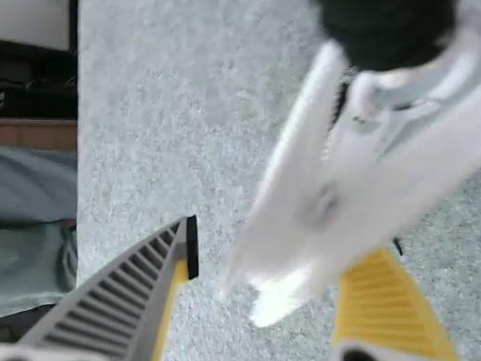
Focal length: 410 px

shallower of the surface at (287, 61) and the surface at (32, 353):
the surface at (32, 353)
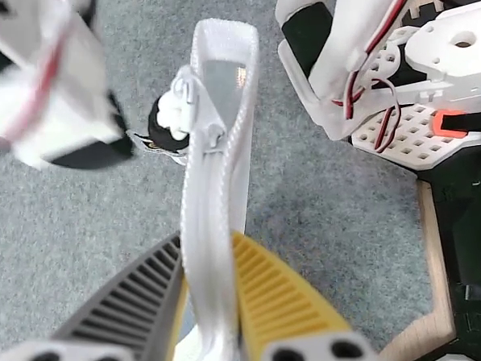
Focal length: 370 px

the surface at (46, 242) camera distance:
14.0 inches
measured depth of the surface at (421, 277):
9.4 inches
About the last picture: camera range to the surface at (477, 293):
7.8 inches
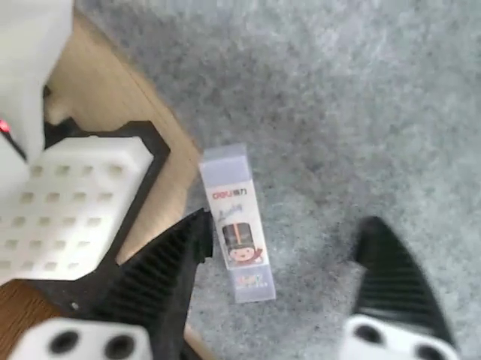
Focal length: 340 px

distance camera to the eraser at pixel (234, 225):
5.1 inches
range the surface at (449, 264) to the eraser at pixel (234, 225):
3.3 inches
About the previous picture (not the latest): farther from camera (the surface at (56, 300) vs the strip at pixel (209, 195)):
the surface at (56, 300)
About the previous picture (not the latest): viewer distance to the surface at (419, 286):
9.4 inches
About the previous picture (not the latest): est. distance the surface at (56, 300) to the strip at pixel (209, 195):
12.0 inches
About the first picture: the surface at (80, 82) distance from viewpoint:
19.4 inches
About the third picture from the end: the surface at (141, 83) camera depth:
16.5 inches
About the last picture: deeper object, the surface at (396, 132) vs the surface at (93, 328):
the surface at (396, 132)
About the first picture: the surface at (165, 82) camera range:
15.6 inches
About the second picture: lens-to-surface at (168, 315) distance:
3.6 inches
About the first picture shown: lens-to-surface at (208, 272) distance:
14.9 inches
